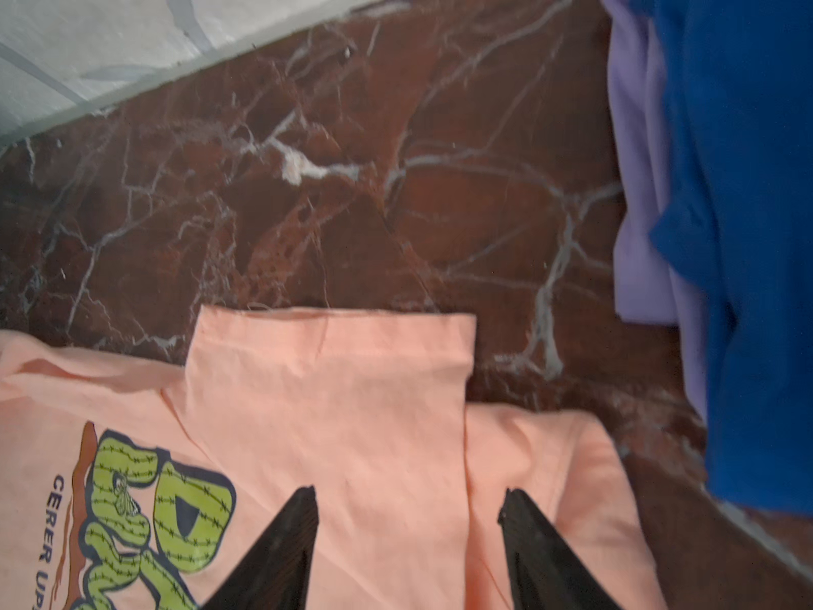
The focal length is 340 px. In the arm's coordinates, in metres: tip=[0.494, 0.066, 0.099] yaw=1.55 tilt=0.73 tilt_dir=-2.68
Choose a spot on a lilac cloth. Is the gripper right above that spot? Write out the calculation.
Lilac cloth: pixel (656, 297)
Where the gripper would land: (466, 443)
Error right in the image ≈ 0.084 m
Error up in the image ≈ 0.061 m
Image right, in the arm's axes = (cos(yaw), sin(yaw)) = (cos(1.55), sin(1.55)) = (0.021, 1.000)
Image up, in the arm's axes = (-sin(yaw), cos(yaw)) = (-1.000, 0.021)
Move = error right × image right + error up × image up = 0.084 × (0.021, 1.000) + 0.061 × (-1.000, 0.021) = (-0.059, 0.085) m
New position = tip + move = (0.494, 0.066) + (-0.059, 0.085) = (0.435, 0.151) m
Distance to move = √((-0.059)² + 0.085²) = 0.103 m
Lined up (within 0.02 m)? 0.103 ≥ 0.02, so no
